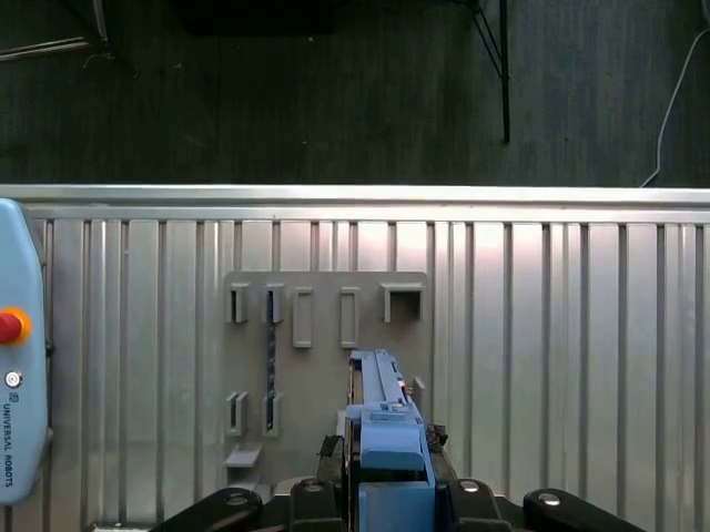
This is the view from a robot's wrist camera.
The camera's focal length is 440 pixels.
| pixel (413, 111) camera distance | 1.25 metres |
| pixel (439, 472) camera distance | 0.13 metres |
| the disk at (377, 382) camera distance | 0.20 metres |
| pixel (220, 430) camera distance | 0.45 metres |
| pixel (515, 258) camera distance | 0.45 metres |
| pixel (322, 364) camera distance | 0.44 metres |
